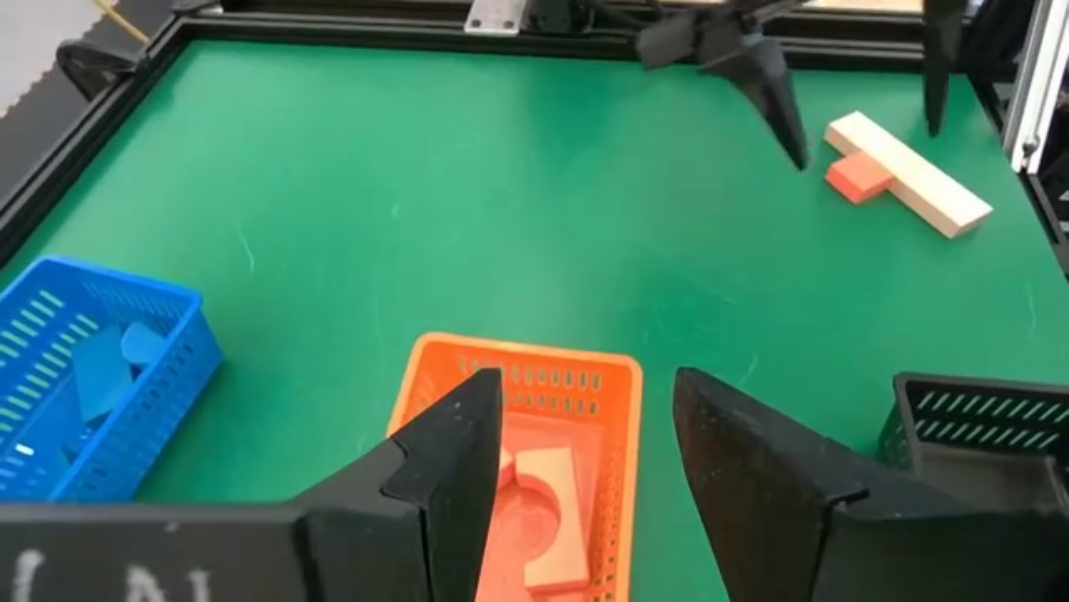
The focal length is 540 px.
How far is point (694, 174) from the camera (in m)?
0.403
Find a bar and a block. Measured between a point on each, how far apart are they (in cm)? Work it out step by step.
Bar: pixel (911, 173), depth ≈ 37.4 cm
Block: pixel (856, 178), depth ≈ 37.6 cm
Offset in the image plane ≈ 3.8 cm
Depth offset = 37.6 - 37.4 = 0.2 cm
Straight-line distance = sqrt(offset in the image plane^2 + depth offset^2) = sqrt(3.8^2 + 0.2^2) = 3.8 cm
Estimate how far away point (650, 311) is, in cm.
34.2
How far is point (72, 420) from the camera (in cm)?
31.5
